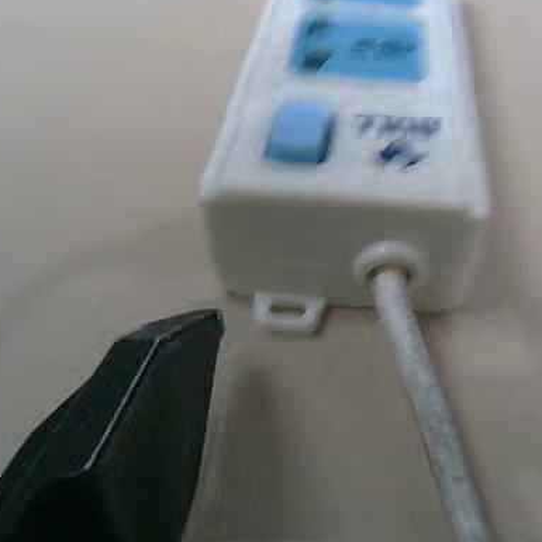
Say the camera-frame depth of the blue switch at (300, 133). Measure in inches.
approx. 4.4 in
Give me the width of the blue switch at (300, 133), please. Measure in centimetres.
approx. 1.2 cm
